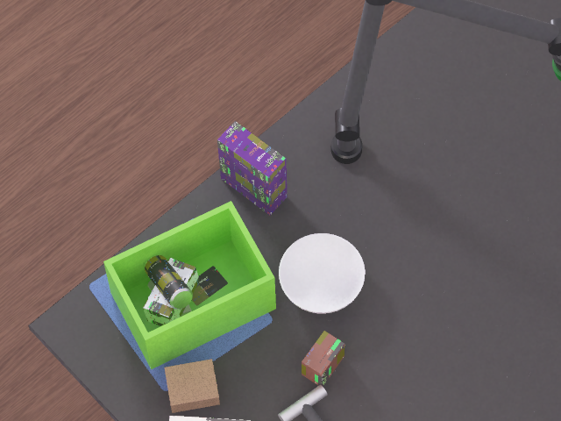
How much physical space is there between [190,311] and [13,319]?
3.480 feet

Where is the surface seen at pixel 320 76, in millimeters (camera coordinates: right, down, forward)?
(109, -364, 5616)

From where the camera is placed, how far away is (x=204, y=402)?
432.3cm

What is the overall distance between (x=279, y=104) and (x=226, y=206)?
4.121 feet

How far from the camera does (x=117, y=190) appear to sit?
5.48 meters

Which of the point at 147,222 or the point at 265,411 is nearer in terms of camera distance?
the point at 265,411

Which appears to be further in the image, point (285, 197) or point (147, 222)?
point (147, 222)

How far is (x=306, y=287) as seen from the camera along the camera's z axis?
175.69 inches

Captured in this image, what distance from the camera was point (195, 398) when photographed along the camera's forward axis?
431.1 centimetres

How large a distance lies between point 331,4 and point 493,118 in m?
1.19

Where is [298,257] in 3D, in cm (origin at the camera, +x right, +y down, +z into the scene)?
(3.9, 10.2, 447.2)

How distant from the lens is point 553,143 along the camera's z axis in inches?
181.33

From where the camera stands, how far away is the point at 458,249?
4.50 metres

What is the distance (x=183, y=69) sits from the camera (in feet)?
18.48

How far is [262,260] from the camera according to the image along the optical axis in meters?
4.31

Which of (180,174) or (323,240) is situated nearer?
(323,240)

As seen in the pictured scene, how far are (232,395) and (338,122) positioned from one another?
2.081 ft
